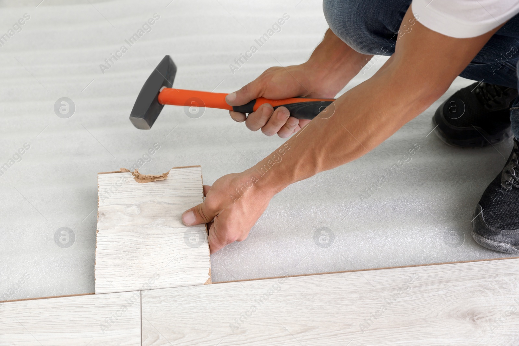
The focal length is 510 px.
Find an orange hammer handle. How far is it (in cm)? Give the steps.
Location: (220, 103)
Endpoints: (158, 97), (328, 104)
Span in pixels = √((328 - 158)² + (104 - 97)²) = 170 px
Physical span ≈ 26.4 cm
Distance = focal length · physical span / span in pixels = 510 · 26.4 / 170 = 79.2 cm
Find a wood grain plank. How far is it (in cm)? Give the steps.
Location: (150, 233)
Endpoints: (139, 289), (172, 169)
Span in pixels = √((172 - 139)² + (289 - 169)²) = 124 px
Physical span ≈ 17.2 cm
Distance = focal length · physical span / span in pixels = 510 · 17.2 / 124 = 70.7 cm
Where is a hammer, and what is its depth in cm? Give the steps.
Location: (184, 97)
Endpoints: (137, 96), (327, 105)
Span in pixels = √((327 - 137)² + (105 - 96)²) = 190 px
Physical span ≈ 29.5 cm
Distance = focal length · physical span / span in pixels = 510 · 29.5 / 190 = 79.2 cm
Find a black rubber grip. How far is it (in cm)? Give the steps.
Location: (292, 108)
Endpoints: (232, 108), (329, 104)
Span in pixels = √((329 - 232)² + (108 - 104)²) = 97 px
Physical span ≈ 14.5 cm
Distance = focal length · physical span / span in pixels = 510 · 14.5 / 97 = 76.2 cm
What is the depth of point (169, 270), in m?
0.684
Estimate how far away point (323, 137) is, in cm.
62.4
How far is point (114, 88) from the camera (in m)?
0.956
